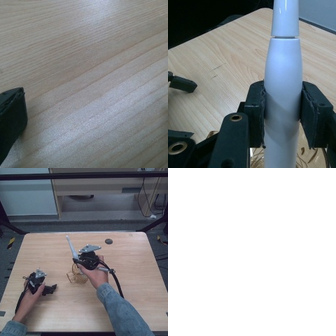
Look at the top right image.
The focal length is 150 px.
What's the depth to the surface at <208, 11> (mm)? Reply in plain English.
The distance between the lens and the surface at <208, 11> is 1309 millimeters.
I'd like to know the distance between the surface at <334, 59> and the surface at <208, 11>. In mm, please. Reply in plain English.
The distance separating the surface at <334, 59> and the surface at <208, 11> is roughly 1263 millimeters.
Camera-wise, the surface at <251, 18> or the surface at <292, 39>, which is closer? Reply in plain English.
Of the surface at <251, 18> and the surface at <292, 39>, the shallower in depth is the surface at <292, 39>.
